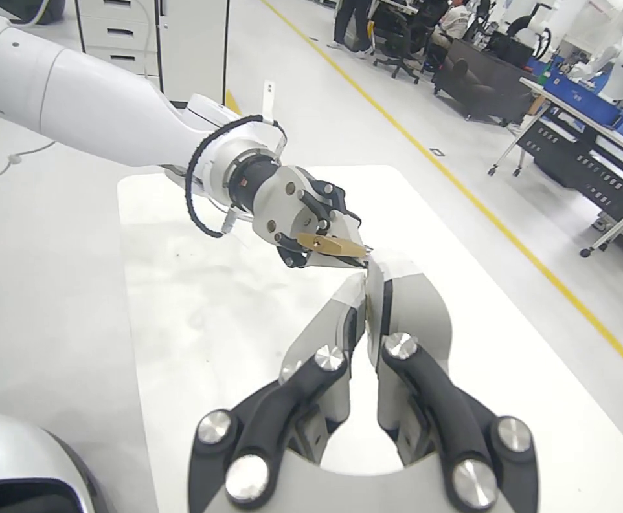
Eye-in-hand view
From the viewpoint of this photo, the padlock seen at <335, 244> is 25 cm away.
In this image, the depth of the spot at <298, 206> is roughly 27 cm.
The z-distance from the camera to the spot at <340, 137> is 247 cm.
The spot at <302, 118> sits 253 cm from the camera.
